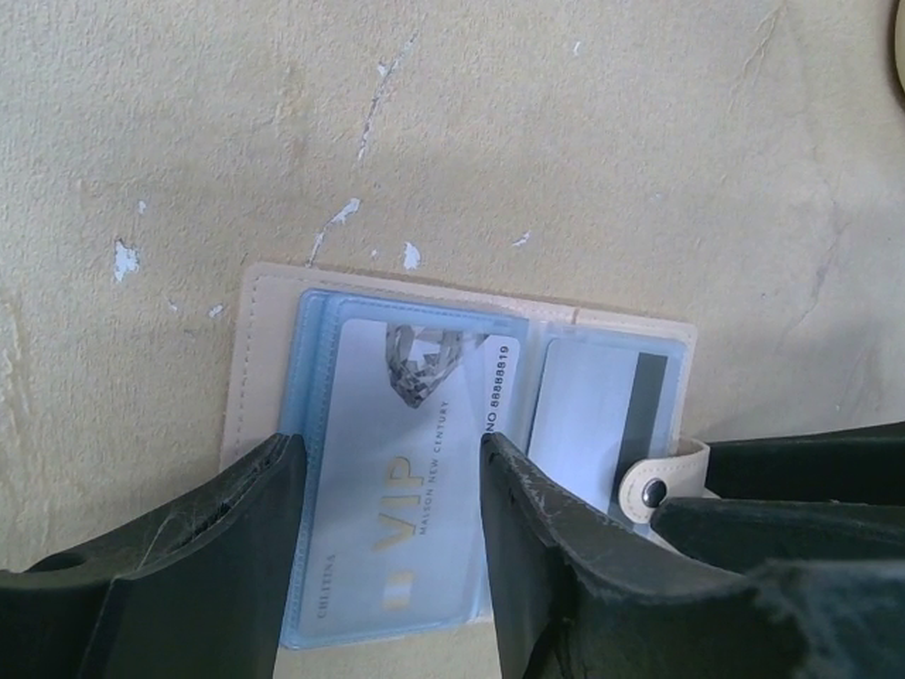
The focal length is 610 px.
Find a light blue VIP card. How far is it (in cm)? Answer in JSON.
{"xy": [406, 367], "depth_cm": 16.6}
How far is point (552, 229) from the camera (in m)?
0.18
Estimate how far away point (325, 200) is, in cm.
15.3
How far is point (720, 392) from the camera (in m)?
0.23
